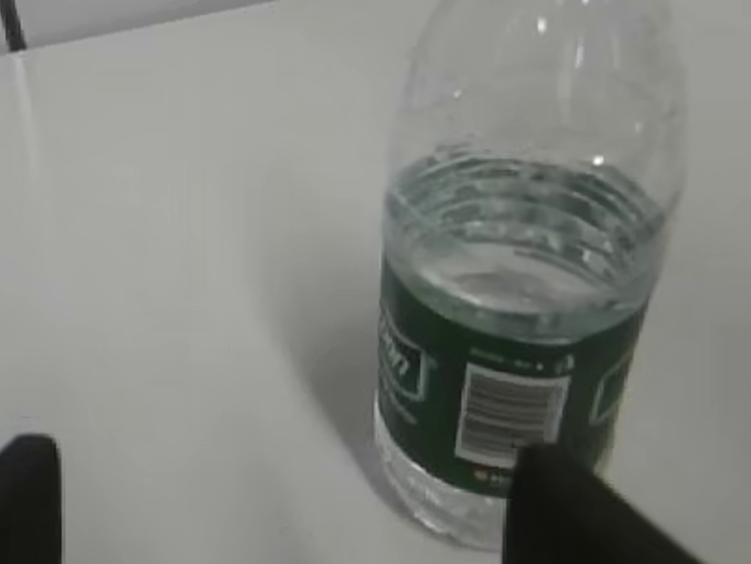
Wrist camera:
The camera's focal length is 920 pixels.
(1) For the fingers to point straight at the bottle at pixel [527, 204], how much horizontal and vertical travel is needed?
Solution: 4.8 cm to the right and 1.3 cm up, roughly.
(2) How much does the wrist need to advance for the fingertips to be even with the bottle at pixel [527, 204]?
Solution: 7.5 cm from the fingertips.
